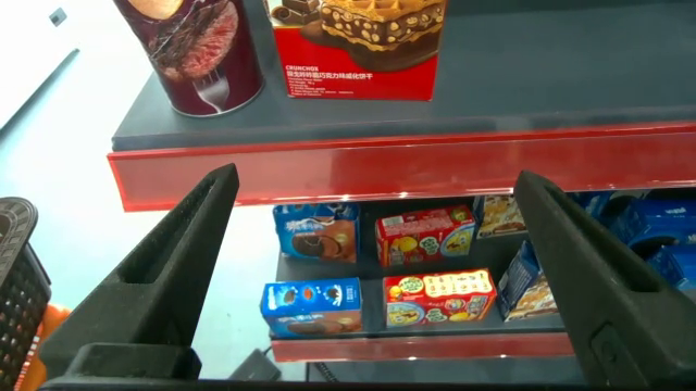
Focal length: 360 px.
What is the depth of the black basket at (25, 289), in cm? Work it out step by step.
Actual size ≈ 12.6 cm
Endpoints: (25, 199), (25, 360)
Size in pixels = 360 - 199 = 161 px
Depth = focal length × actual size / size in pixels = 360 × 12.6 / 161 = 28.2 cm
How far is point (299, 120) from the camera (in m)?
0.225
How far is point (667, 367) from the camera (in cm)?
6.5
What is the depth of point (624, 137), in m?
0.211
